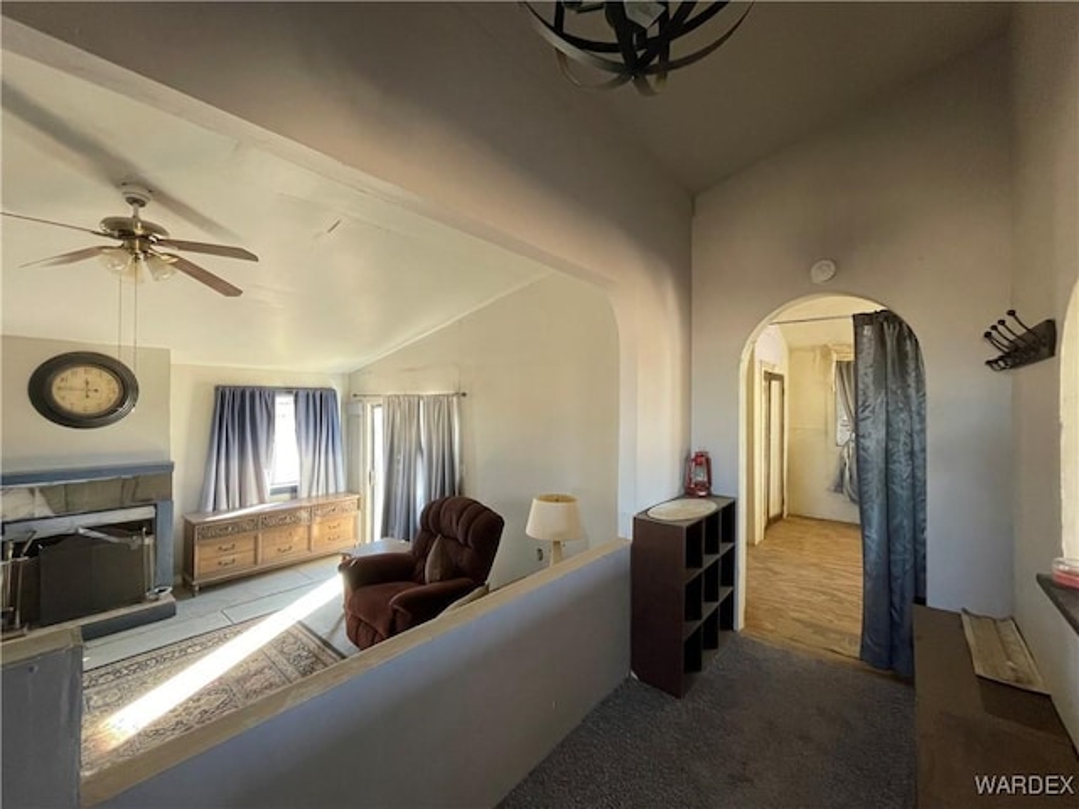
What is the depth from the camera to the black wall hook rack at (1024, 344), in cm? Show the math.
Edges: (983, 337), (1057, 337)
True size across the view ≈ 27.7 cm
Size in pixels = 1057 - 983 = 74 px
Focal length ≈ 450 px
Depth = focal length * true size / size in pixels = 450 * 27.7 / 74 = 168.4 cm
